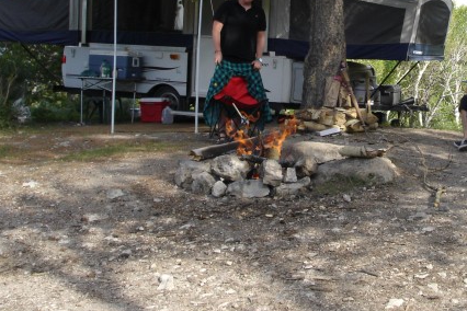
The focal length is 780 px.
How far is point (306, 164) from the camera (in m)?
5.496
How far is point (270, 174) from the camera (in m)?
5.367
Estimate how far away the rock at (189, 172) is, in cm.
557.0
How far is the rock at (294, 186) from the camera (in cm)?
529.7
